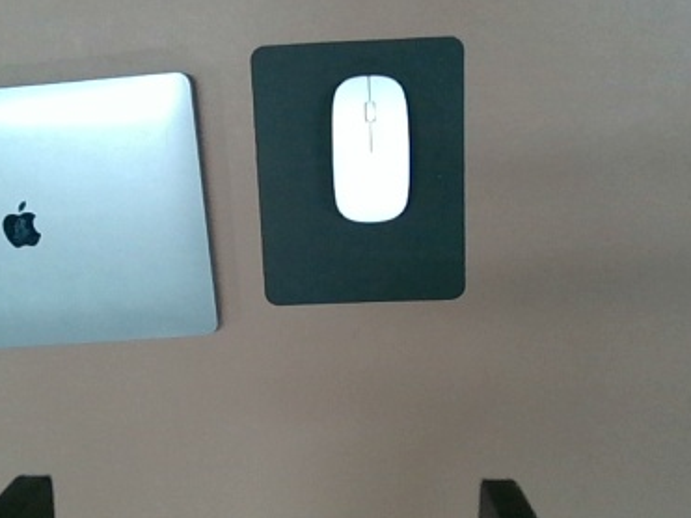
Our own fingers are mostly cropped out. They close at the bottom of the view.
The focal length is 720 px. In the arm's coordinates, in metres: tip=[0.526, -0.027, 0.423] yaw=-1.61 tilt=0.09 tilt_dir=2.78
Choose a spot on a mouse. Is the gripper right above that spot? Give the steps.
Mouse: at (367, 151)
Where the gripper would land: (314, 226)
Offset right in the image: about 0.044 m
Offset up in the image: about 0.060 m
Image right, in the arm's axes = (cos(yaw), sin(yaw)) = (cos(-1.61), sin(-1.61)) = (-0.039, -0.999)
Image up, in the arm's axes = (-sin(yaw), cos(yaw)) = (0.999, -0.039)
Move = offset right * image right + offset up * image up = 0.044 * (-0.039, -0.999) + 0.060 * (0.999, -0.039) = (0.058, -0.046) m
Goal = tip + move = (0.526, -0.027) + (0.058, -0.046) = (0.584, -0.073) m
Length of the move = sqrt(0.058^2 + (-0.046)^2) = 0.074 m
Lined up (within 0.02 m)? 0.074 >= 0.02, so no
